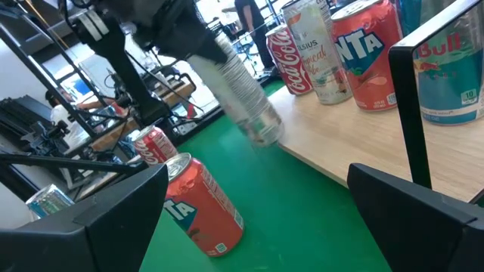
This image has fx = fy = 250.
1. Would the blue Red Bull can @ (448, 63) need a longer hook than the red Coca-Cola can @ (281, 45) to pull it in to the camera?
No
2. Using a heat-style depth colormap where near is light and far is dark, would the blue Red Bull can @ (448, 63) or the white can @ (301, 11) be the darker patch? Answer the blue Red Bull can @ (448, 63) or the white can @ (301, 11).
The white can
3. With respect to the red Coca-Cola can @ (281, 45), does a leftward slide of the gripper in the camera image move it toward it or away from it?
Away from it
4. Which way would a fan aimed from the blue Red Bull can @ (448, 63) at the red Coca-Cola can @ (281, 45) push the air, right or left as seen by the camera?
Left
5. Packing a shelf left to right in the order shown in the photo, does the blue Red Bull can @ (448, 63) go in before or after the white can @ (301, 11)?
After
